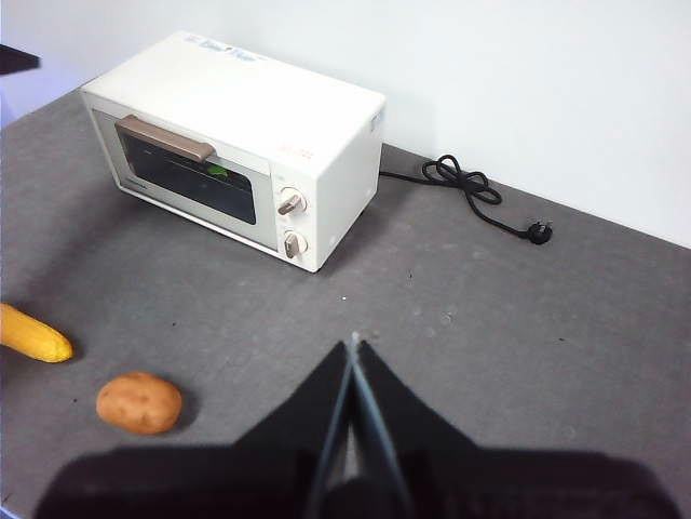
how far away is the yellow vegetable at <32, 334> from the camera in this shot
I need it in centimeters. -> 58.2 cm
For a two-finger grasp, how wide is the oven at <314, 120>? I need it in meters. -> 0.266 m
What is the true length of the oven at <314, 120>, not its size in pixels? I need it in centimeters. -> 42.3 cm
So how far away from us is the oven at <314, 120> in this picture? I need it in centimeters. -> 63.1 cm
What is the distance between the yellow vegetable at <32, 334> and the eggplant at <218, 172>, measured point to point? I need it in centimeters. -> 29.4 cm
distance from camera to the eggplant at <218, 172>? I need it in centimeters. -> 63.9 cm
